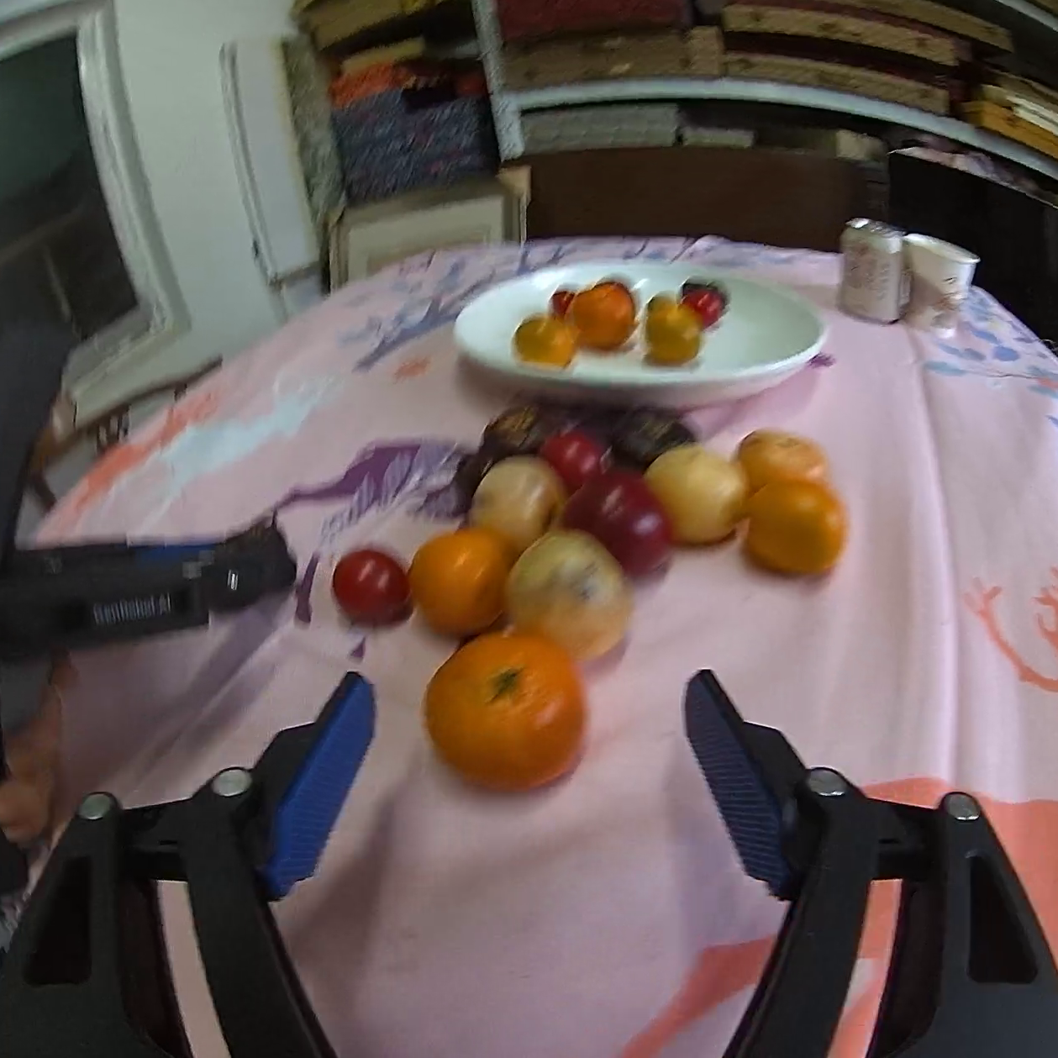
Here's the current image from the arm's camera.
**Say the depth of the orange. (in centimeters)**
approx. 12.3 cm

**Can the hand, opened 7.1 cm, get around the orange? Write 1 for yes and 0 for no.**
1

